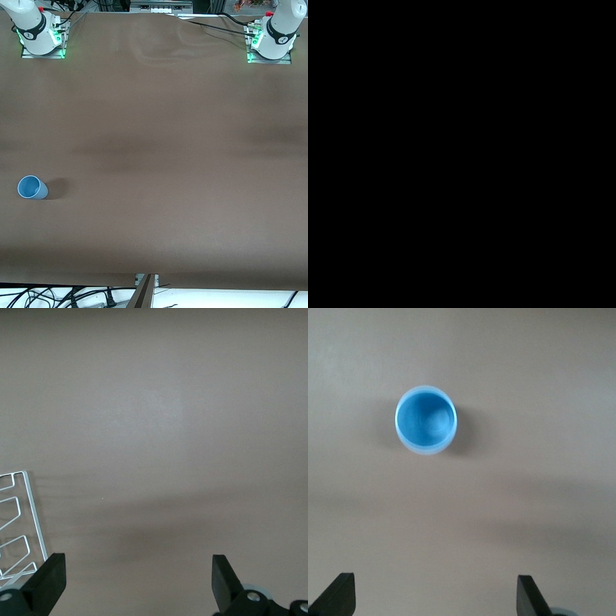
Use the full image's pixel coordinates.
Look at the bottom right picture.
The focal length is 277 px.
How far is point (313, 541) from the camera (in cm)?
49.3
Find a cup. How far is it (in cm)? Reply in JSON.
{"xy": [426, 420], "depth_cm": 43.9}
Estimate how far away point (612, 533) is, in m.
0.47
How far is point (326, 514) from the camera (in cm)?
48.1
